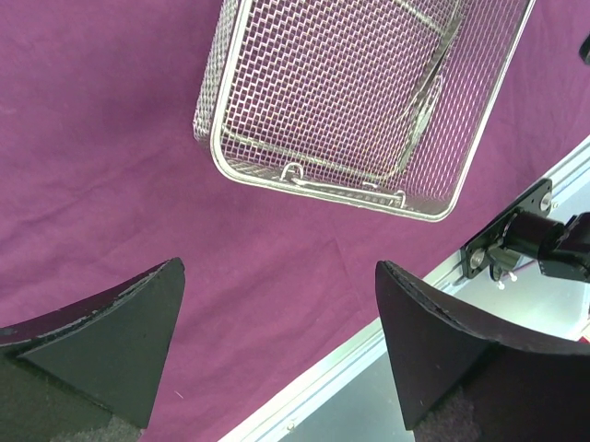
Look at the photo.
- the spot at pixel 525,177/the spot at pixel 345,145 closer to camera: the spot at pixel 345,145
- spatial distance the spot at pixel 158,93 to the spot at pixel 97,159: 6.1 centimetres
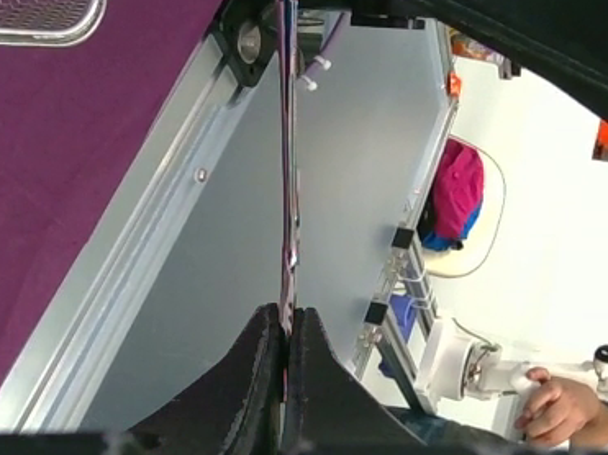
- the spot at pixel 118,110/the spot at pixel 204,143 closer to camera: the spot at pixel 118,110
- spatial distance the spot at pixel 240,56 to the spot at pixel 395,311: 55.4 centimetres
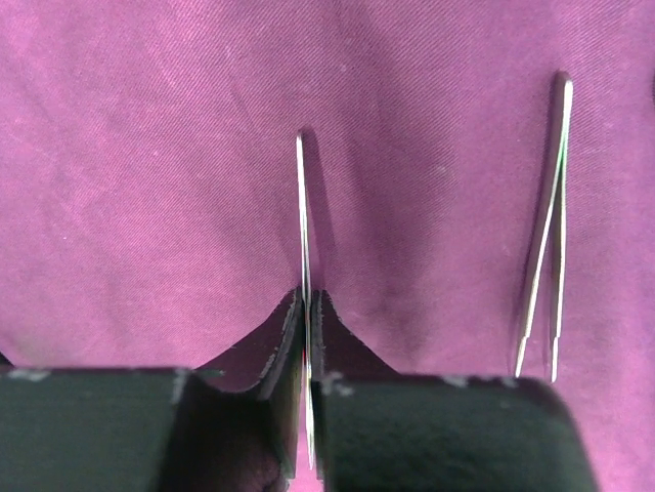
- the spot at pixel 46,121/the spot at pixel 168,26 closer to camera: the spot at pixel 168,26
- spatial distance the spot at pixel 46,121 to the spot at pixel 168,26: 5.7 centimetres
